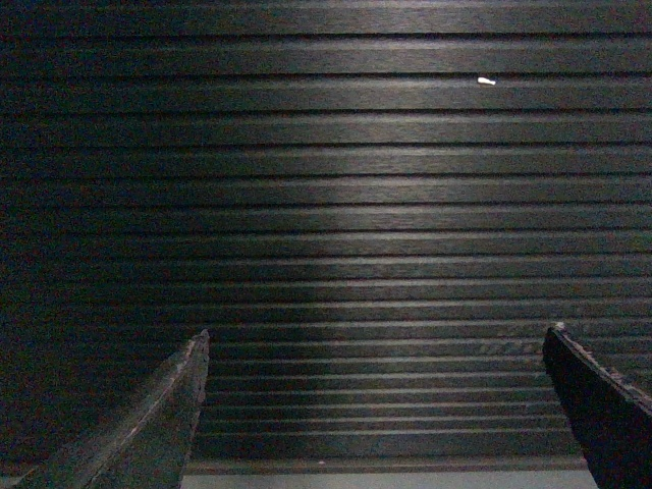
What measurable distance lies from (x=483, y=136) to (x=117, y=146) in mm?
257

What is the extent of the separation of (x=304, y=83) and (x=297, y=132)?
33mm

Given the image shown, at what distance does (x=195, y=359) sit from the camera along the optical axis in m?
0.09

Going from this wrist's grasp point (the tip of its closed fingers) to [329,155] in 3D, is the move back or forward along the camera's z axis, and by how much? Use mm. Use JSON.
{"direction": "forward", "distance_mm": 190}

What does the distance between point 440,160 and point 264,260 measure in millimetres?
158

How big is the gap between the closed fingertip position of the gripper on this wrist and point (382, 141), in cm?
21.1

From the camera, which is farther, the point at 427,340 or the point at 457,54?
the point at 427,340

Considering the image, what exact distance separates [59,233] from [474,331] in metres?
0.36

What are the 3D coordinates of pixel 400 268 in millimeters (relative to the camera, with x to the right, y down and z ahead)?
(56, 14, 341)

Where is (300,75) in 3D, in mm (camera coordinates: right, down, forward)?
(-22, -115, 266)

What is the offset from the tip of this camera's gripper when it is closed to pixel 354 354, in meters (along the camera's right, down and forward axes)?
(0.011, 0.076, 0.292)

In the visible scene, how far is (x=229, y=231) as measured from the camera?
1.071 feet

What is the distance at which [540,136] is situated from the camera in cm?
28.5

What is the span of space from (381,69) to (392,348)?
0.813 feet

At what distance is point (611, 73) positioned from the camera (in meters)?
0.27

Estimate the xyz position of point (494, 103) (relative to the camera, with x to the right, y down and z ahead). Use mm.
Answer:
(108, -100, 274)

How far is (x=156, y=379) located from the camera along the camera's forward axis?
0.08m

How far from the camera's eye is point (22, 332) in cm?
37.0

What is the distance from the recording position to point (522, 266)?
344 millimetres

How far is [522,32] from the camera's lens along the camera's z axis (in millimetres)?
256

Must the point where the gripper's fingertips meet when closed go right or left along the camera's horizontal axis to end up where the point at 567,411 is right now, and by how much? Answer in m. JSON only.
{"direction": "right", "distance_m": 0.040}

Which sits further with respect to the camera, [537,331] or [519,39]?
[537,331]

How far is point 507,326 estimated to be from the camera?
1.228 ft

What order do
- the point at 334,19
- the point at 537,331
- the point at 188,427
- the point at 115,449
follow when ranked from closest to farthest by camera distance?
the point at 115,449 → the point at 188,427 → the point at 334,19 → the point at 537,331

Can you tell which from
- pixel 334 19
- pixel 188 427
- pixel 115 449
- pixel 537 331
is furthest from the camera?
pixel 537 331

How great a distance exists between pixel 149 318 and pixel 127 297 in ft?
0.09

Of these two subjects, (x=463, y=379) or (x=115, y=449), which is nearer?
(x=115, y=449)
